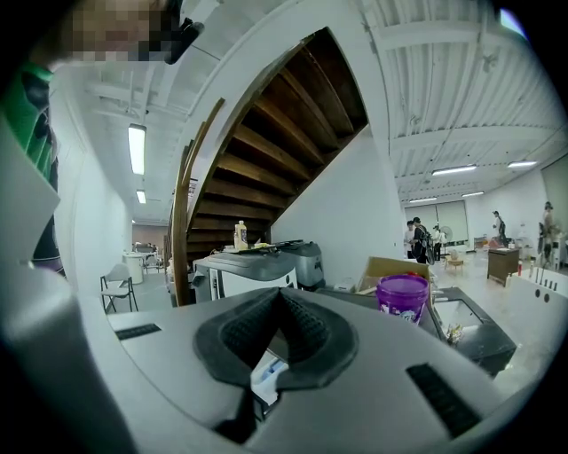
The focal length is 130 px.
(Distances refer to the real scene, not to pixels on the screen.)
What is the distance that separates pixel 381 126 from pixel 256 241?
2.548m

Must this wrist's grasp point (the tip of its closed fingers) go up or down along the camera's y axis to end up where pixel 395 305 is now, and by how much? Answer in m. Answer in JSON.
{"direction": "down", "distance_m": 0.175}

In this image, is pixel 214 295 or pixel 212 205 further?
pixel 212 205

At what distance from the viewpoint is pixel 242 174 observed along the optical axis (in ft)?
3.958

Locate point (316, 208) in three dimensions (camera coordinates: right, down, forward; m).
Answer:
(0.461, -0.213, 1.800)

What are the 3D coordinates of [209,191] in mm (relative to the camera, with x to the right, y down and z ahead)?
(-704, -322, 1186)

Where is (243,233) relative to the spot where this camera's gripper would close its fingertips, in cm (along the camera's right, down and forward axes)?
(-28.1, 1.6, 85.7)

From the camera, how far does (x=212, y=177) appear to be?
121.4 centimetres

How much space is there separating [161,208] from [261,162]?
4701 mm

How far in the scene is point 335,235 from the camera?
165.1 centimetres

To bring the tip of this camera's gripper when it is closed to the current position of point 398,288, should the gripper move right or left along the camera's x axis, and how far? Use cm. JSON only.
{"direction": "right", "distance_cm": 35.6}

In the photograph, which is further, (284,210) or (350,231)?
(284,210)

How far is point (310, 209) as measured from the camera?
6.086ft

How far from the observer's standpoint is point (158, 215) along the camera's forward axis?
4.078 meters

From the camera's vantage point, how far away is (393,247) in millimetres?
1290

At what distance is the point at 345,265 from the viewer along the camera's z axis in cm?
156.9

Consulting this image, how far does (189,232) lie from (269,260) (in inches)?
48.69

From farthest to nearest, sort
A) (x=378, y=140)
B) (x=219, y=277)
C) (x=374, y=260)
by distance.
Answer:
(x=378, y=140), (x=374, y=260), (x=219, y=277)

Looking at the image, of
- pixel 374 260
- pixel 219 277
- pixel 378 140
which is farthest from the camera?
pixel 378 140

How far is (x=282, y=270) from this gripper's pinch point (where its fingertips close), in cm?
70.3

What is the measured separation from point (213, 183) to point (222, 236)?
937 mm

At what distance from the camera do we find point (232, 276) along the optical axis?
0.659m

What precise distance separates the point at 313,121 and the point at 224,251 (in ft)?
4.740

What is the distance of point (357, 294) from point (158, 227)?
6.934m

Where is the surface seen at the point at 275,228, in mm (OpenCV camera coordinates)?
(-119, 66, 2202)

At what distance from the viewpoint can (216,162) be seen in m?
0.968

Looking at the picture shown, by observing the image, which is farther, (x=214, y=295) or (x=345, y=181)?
(x=345, y=181)
